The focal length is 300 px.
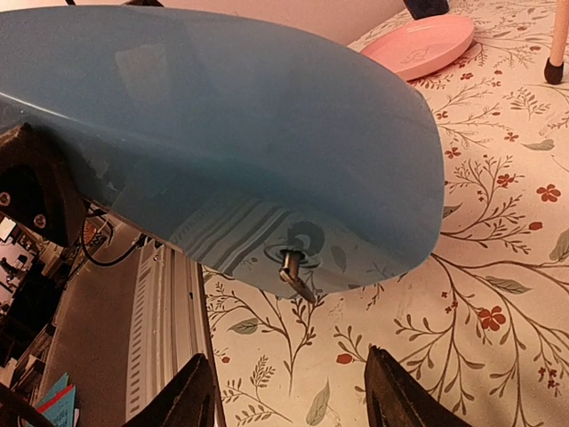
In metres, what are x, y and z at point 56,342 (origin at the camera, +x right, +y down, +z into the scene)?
(-0.502, 0.287, 0.487)

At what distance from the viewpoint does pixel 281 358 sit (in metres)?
0.197

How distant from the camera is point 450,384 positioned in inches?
4.85

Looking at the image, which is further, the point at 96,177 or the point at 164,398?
the point at 96,177

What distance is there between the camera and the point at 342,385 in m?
0.159

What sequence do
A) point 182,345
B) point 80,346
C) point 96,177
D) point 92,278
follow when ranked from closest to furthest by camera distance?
1. point 96,177
2. point 182,345
3. point 80,346
4. point 92,278

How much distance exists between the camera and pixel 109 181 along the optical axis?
8.6 centimetres

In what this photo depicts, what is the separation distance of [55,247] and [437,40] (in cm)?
142.8

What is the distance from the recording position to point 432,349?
143 mm

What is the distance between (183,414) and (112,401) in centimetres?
30.6

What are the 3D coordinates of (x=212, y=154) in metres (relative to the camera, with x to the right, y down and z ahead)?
(-0.018, -0.014, 0.072)

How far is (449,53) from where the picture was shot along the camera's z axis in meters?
0.289

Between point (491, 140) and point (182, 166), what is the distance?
0.799 ft

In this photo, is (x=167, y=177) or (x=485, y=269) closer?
(x=167, y=177)

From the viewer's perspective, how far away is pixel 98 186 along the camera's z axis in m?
0.090

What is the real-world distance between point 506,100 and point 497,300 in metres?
0.202

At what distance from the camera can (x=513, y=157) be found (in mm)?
185

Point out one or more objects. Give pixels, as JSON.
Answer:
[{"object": "small metal pin", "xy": [293, 267]}]
